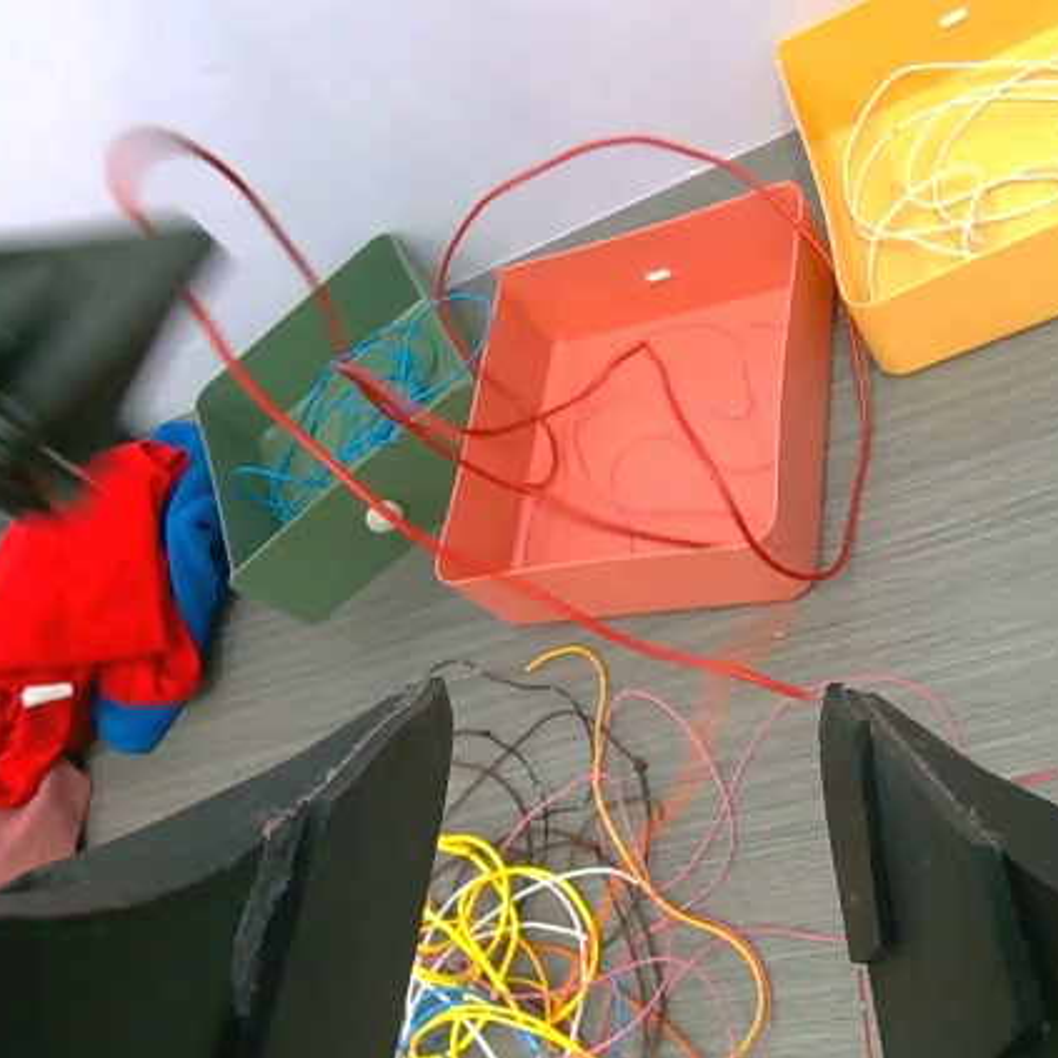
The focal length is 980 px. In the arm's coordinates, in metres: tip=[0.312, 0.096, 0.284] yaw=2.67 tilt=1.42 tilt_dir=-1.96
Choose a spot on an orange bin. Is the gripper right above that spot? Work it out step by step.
Orange bin: at (719, 288)
Spot straight below the gripper: (1000, 975)
Gap right in the image: about -0.084 m
Gap up in the image: about 0.362 m
Image right, in the arm's axes = (cos(yaw), sin(yaw)) = (cos(2.67), sin(2.67)) = (-0.891, 0.454)
Image up, in the arm's axes = (-sin(yaw), cos(yaw)) = (-0.454, -0.891)
Move = gap right * image right + gap up * image up = -0.084 * (-0.891, 0.454) + 0.362 * (-0.454, -0.891) = (-0.090, -0.361) m
Target = tip + move = (0.312, 0.096) + (-0.090, -0.361) = (0.222, -0.265) m
Length of the move = sqrt((-0.090)^2 + (-0.361)^2) = 0.372 m
Lined up (within 0.02 m)? 0.372 >= 0.02, so no
